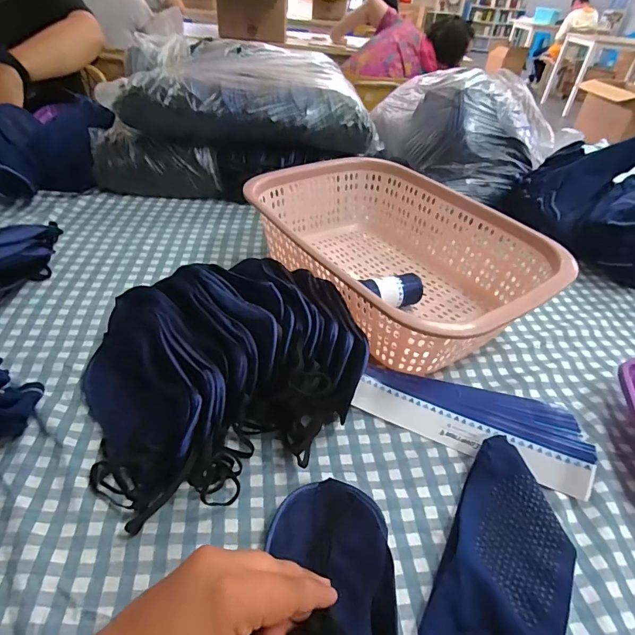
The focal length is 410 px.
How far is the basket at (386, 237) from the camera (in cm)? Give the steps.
Edge pixels: (243, 186), (514, 322)
True span ≈ 39.1 cm
Span in pixels = √((514 − 243)² + (322 − 186)²) = 303 px
Depth = focal length × true span / span in pixels = 410 × 39.1 / 303 = 52.9 cm
